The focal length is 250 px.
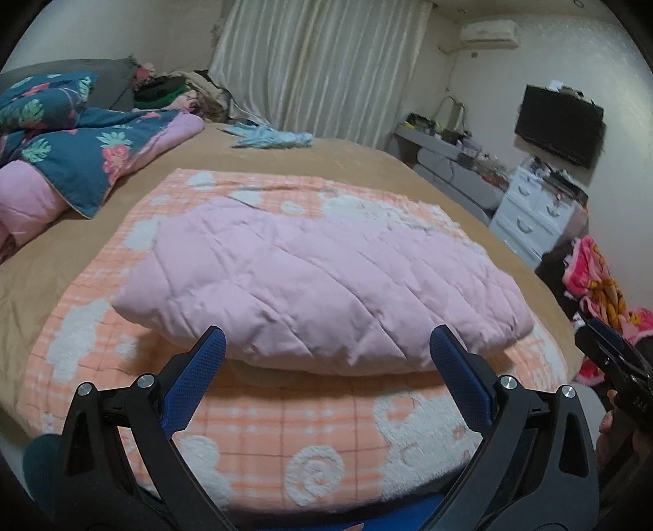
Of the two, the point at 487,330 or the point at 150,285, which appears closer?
the point at 150,285

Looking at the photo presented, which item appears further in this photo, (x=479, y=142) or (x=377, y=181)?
(x=479, y=142)

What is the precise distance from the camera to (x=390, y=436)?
0.766 feet

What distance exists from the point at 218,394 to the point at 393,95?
319.6 cm

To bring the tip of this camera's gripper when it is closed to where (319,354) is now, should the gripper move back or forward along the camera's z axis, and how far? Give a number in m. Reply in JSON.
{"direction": "forward", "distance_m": 0.096}

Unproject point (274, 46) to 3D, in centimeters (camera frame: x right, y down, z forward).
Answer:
(-54.7, -224.8, 190.2)

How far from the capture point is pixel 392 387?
28.2 centimetres

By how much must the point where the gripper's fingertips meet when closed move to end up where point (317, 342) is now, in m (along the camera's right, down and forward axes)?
(-0.008, 0.043, 0.096)

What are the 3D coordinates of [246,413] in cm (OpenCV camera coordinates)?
(-8.4, 16.1, 22.0)

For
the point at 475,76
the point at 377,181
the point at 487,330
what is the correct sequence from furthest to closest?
the point at 475,76, the point at 377,181, the point at 487,330

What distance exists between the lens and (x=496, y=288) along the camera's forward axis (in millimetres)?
343

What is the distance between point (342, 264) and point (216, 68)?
2.816m

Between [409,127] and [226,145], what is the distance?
235.9 cm

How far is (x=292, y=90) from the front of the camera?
2.275 meters

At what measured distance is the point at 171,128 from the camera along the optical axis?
0.951 metres

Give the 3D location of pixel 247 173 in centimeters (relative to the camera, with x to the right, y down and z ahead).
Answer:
(-26.6, -29.2, 78.7)

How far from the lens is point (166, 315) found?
0.184m

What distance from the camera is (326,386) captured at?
267 millimetres

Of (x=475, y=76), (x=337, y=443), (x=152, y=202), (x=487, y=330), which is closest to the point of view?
(x=337, y=443)

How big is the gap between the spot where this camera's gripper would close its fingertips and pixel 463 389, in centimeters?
7.7

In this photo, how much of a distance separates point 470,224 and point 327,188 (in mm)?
590

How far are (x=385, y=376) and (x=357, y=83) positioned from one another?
2.970 metres

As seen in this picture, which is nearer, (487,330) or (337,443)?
(337,443)

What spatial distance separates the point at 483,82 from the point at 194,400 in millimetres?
3055

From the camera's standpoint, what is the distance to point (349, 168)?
1.104m

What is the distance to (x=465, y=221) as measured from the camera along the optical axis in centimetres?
88.2

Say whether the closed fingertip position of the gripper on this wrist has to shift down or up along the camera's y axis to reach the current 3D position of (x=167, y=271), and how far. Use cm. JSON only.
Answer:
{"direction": "up", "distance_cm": 2.4}
